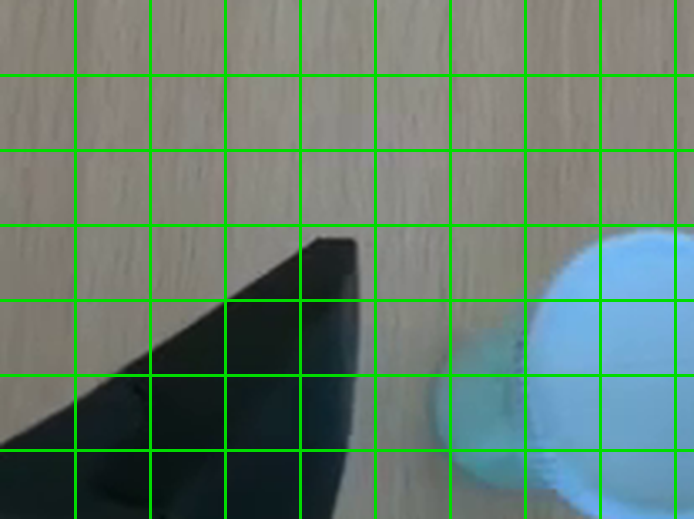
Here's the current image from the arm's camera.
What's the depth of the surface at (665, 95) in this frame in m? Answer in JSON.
{"result_m": 0.167}
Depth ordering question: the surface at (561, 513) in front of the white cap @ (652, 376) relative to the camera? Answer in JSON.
{"result": false}
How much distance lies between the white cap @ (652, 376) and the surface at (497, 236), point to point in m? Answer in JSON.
{"result_m": 0.067}
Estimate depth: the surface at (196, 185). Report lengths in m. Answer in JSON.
{"result_m": 0.157}
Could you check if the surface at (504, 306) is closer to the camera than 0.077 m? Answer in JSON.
{"result": false}
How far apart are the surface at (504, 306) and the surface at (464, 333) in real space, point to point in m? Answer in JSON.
{"result_m": 0.007}
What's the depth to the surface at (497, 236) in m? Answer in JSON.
{"result_m": 0.160}
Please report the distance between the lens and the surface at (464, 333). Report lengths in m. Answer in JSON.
{"result_m": 0.157}
